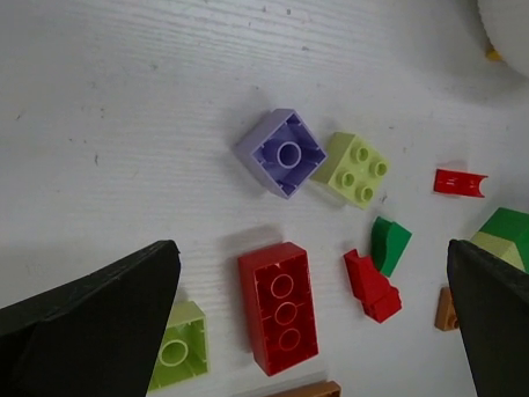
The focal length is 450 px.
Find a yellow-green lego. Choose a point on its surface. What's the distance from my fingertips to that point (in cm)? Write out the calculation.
Where the fingertips would meet: pixel (309, 250), depth ≈ 14.9 cm
Yellow-green lego: pixel (353, 171), depth ≈ 24.7 cm
Ahead = object depth - fingertip depth = 24.7 - 14.9 = 9.8 cm
Right of the fingertips ≈ 2.0 cm
Down from the fingertips ≈ -3.2 cm
Straight-line distance = √(ahead² + right² + down²) = √(9.8² + 2.0² + (-3.2)²) = 10.5 cm
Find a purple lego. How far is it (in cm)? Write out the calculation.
Position in the image: (281, 153)
Edges: (257, 126), (308, 177)
Size in the image = √((308 - 257)² + (177 - 126)²) = 72 px
Physical size ≈ 3.6 cm
Depth = focal length · physical size / size in the image = 450 · 3.6 / 72 = 22.5 cm
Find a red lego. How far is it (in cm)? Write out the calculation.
Position in the image: (273, 272)
Edges: (271, 247), (288, 367)
Size in the image = √((288 - 271)² + (367 - 247)²) = 121 px
Physical size ≈ 6.7 cm
Depth = focal length · physical size / size in the image = 450 · 6.7 / 121 = 24.9 cm
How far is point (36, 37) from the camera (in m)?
0.17
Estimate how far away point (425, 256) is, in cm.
32.1
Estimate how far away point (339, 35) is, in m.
0.25
